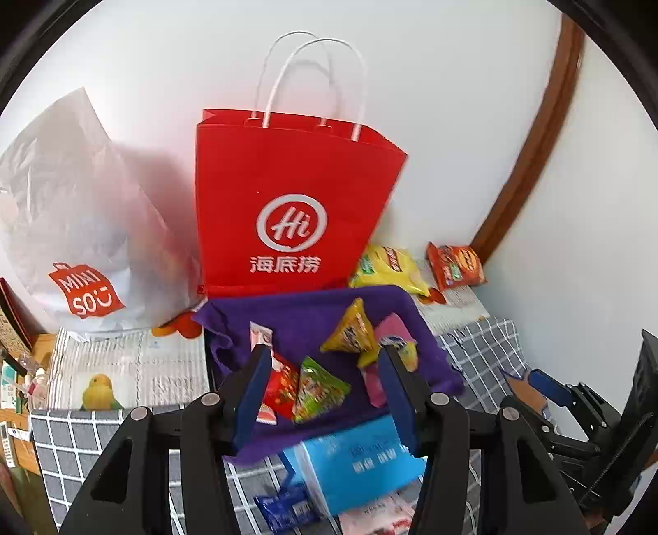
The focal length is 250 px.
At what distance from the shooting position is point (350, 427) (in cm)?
24.3

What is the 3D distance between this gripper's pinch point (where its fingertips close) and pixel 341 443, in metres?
0.151

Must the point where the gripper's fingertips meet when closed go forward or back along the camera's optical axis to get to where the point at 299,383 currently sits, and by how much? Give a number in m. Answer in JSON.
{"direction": "forward", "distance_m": 0.158}

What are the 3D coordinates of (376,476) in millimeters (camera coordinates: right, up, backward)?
(52, -192, -196)

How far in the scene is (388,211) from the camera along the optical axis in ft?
1.572

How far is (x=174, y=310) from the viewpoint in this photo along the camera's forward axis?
0.316 m

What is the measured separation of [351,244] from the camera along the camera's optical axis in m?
0.350

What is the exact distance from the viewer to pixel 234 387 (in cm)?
8.2

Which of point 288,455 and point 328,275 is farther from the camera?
point 328,275

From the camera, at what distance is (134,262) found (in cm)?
21.4

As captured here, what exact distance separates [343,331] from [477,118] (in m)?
0.485

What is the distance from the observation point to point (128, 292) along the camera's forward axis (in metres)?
0.227

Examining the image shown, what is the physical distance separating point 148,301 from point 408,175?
0.475 meters

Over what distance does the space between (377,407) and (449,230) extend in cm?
48.3

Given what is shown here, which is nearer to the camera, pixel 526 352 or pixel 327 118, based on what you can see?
pixel 327 118

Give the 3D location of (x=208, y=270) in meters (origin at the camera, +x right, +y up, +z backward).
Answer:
(-0.155, 0.020, -0.311)

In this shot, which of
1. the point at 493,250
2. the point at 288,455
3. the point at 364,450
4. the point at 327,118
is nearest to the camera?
the point at 364,450

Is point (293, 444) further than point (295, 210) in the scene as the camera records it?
No

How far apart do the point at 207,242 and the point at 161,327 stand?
15.7cm

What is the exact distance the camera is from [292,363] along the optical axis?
332mm

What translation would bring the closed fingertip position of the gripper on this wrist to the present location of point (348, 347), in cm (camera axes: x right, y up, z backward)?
(3.2, -4.7, -19.6)

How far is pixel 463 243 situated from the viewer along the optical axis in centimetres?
65.1

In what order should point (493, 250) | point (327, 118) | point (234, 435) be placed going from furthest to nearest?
1. point (493, 250)
2. point (327, 118)
3. point (234, 435)

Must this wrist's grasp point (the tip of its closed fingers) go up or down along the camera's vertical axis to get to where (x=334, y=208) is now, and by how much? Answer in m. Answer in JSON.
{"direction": "up", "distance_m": 0.128}

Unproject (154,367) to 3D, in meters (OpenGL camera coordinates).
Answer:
(-0.228, -0.110, -0.270)

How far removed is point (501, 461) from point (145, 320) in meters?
0.377

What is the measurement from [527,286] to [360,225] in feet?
1.775
